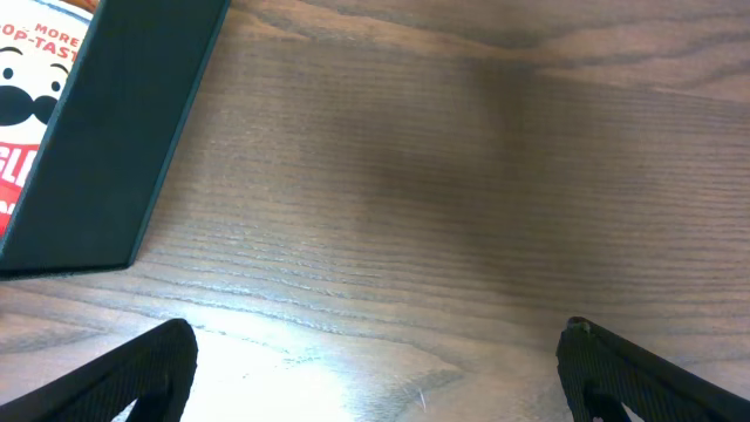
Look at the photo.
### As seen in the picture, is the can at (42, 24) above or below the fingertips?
The can at (42, 24) appears above the fingertips in the picture.

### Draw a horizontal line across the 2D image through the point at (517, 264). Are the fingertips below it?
Yes.

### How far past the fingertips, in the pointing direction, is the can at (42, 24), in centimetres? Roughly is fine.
The can at (42, 24) is 9 centimetres ahead.

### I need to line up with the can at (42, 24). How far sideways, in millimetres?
About 129 millimetres to the left.

